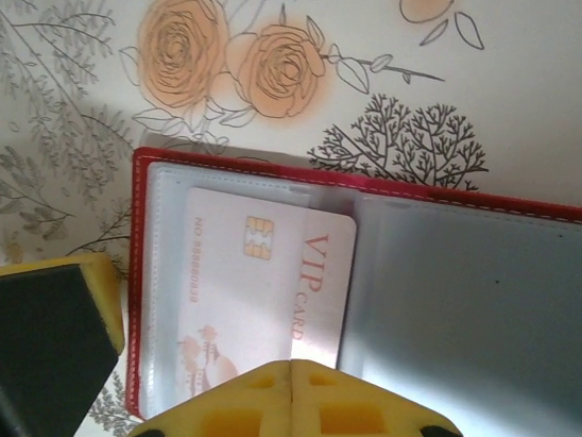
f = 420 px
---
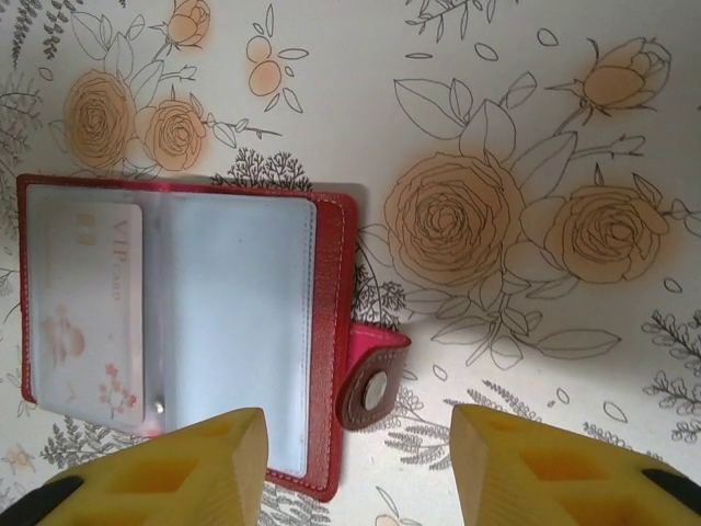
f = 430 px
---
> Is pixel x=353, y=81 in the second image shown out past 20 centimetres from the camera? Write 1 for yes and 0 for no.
0
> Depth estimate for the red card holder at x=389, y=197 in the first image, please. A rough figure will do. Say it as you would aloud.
eleven centimetres
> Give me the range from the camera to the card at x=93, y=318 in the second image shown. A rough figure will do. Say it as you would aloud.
eighteen centimetres
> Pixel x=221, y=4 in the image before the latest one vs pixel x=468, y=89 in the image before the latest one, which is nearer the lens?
pixel x=468, y=89 in the image before the latest one
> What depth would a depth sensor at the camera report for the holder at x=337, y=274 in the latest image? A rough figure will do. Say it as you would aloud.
fourteen centimetres
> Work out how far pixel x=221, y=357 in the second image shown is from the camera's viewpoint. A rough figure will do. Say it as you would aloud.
sixteen centimetres
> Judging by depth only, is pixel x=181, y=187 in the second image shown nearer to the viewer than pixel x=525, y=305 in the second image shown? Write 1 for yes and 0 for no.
0
